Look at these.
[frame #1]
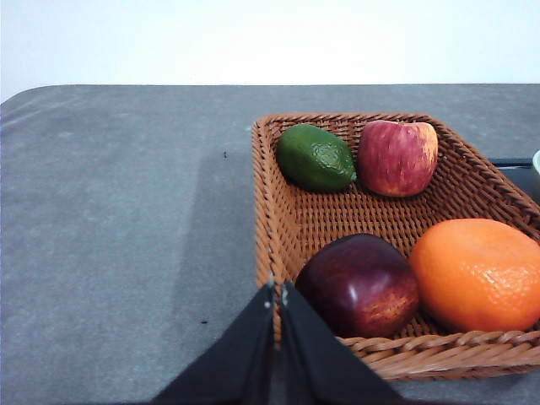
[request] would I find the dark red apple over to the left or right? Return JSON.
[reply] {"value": "right"}
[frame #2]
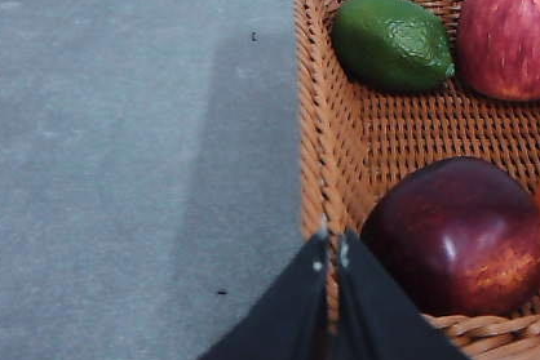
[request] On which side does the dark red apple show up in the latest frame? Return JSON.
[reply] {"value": "right"}
